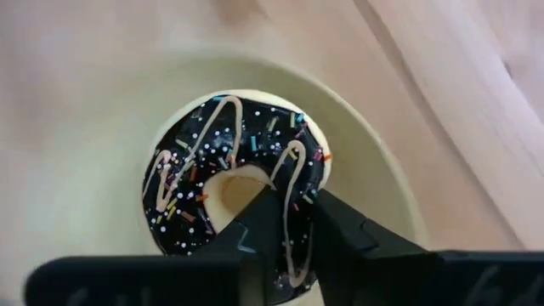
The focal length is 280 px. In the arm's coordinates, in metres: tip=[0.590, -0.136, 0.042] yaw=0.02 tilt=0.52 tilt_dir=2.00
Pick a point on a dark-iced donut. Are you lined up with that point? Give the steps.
Dark-iced donut: pixel (234, 184)
Going straight down, the gripper lands at: (297, 197)
Error right in the image ≈ -0.022 m
Error up in the image ≈ 0.005 m
Image right, in the arm's axes = (cos(yaw), sin(yaw)) = (cos(0.02), sin(0.02)) = (1.000, 0.020)
Image up, in the arm's axes = (-sin(yaw), cos(yaw)) = (-0.020, 1.000)
Move = error right * image right + error up * image up = -0.022 * (1.000, 0.020) + 0.005 * (-0.020, 1.000) = (-0.022, 0.005) m
New position = tip + move = (0.590, -0.136) + (-0.022, 0.005) = (0.568, -0.131) m
Distance to move = sqrt((-0.022)^2 + 0.005^2) = 0.023 m
Lined up (within 0.02 m)? 0.023 >= 0.02, so no
